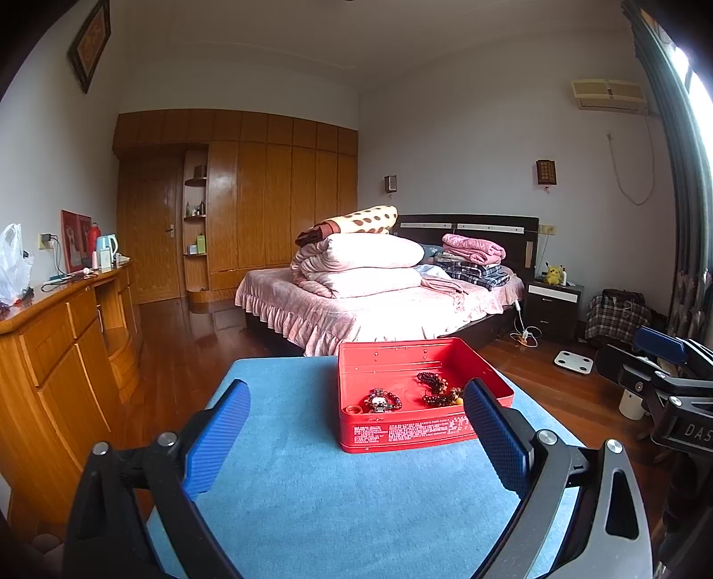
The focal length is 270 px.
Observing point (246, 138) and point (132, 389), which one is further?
point (246, 138)

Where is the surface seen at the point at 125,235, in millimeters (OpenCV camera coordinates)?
(-3134, -925, 2647)

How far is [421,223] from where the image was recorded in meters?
3.187

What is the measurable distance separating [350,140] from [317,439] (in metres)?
4.444

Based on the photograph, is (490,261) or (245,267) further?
(245,267)

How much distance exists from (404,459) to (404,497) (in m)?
0.065

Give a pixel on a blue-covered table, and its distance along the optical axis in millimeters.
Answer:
[338, 503], 243 millimeters

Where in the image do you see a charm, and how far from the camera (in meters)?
(381, 401), 0.419 meters

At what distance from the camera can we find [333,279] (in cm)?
134.5

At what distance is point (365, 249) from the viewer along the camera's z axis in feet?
4.445

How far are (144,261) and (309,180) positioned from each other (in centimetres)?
263.6

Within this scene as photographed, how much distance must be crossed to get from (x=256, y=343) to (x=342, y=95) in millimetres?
4020

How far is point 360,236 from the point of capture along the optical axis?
53.68 inches

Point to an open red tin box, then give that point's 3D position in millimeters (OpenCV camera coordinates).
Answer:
(419, 434), at (82, 172, 324)

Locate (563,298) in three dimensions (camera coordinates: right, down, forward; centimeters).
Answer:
(163.1, -3.8, 171.7)

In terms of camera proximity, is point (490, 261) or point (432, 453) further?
point (490, 261)

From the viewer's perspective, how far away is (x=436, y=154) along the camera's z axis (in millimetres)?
2866

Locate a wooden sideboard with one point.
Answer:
(57, 352)

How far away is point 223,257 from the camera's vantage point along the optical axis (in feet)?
10.310

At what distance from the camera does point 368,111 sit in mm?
3595

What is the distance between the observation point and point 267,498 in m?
0.240
